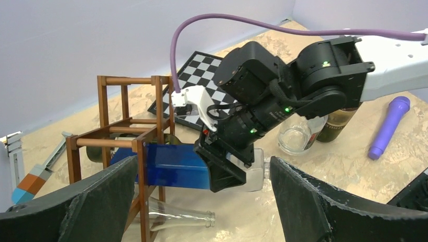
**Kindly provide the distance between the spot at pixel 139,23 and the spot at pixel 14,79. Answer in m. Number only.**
0.368

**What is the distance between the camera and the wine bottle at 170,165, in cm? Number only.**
39.2

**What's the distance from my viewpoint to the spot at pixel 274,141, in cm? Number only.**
62.8

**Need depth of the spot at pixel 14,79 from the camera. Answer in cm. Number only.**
59.9

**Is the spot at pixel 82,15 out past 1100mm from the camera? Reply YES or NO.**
NO

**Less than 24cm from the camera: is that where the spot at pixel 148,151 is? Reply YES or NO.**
NO

